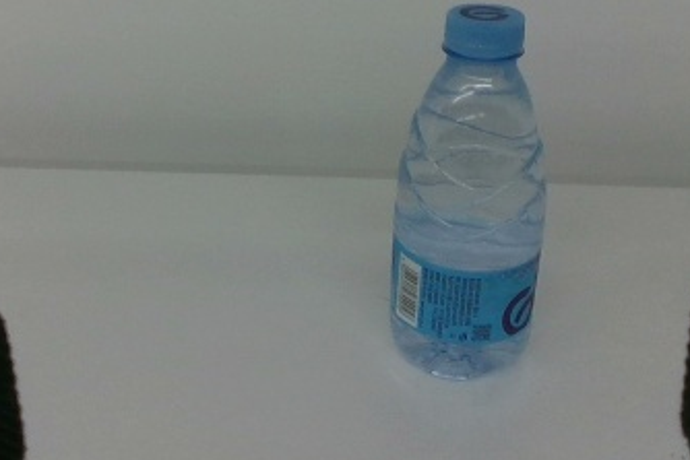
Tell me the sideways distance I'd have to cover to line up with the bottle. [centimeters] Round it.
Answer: Right by 5 cm.
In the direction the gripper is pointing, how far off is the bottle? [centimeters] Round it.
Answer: 24 cm.
